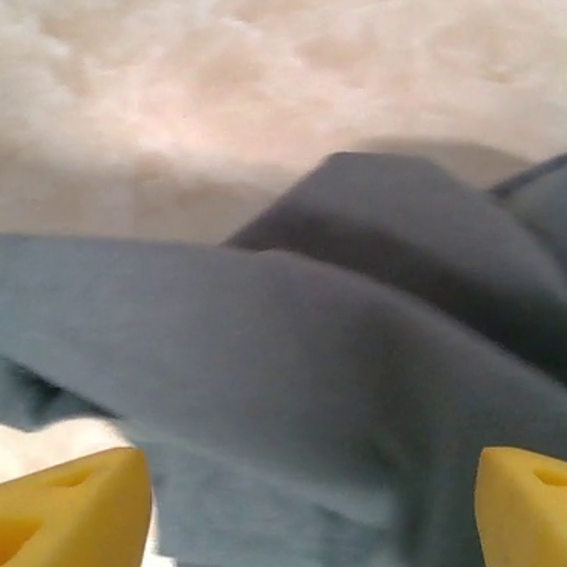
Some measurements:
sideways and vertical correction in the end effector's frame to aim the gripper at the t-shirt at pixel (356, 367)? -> Right: 1.2 cm / down: 2.2 cm.
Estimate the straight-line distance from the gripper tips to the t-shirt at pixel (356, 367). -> 6.3 cm.
